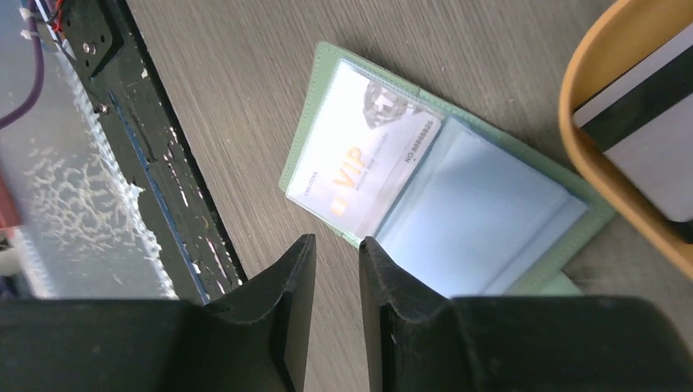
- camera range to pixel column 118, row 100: 12.8 inches.
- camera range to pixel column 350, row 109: 7.4 inches.
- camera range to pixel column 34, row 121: 17.1 inches.
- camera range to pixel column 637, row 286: 6.0 inches.
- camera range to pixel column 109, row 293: 17.9 inches.
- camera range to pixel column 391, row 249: 8.1 inches.
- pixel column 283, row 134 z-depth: 9.3 inches.
